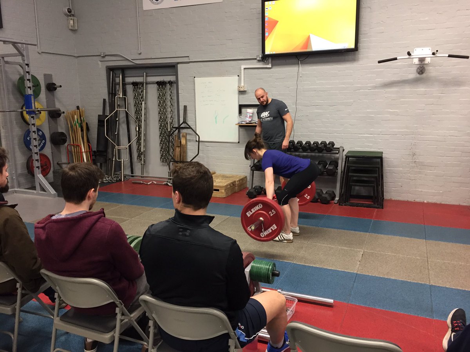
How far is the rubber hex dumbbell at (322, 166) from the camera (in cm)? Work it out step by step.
Endpoints: (322, 159), (322, 174)
Real size ≈ 20.6 cm
Size in the image = 174 − 159 = 15 px
Focal length ≈ 360 px
Depth = focal length × real size ÷ size in the image = 360 × 20.6 ÷ 15 = 494.4 cm
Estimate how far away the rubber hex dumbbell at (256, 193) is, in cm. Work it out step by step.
Endpoints: (247, 196), (263, 187)
Real size ≈ 27.5 cm
Size in the image = √((263 − 247)² + (196 − 187)²) = 18 px
Depth = focal length × real size ÷ size in the image = 360 × 27.5 ÷ 18 = 550.0 cm
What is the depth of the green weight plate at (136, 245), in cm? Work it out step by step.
Endpoints: (140, 236), (136, 252)
Real size ≈ 9.9 cm
Size in the image = √((140 − 136)² + (252 − 236)²) = 16 px
Depth = focal length × real size ÷ size in the image = 360 × 9.9 ÷ 16 = 222.8 cm
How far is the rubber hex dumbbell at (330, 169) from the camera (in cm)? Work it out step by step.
Endpoints: (331, 160), (331, 176)
Real size ≈ 21.7 cm
Size in the image = 176 − 160 = 16 px
Depth = focal length × real size ÷ size in the image = 360 × 21.7 ÷ 16 = 488.2 cm
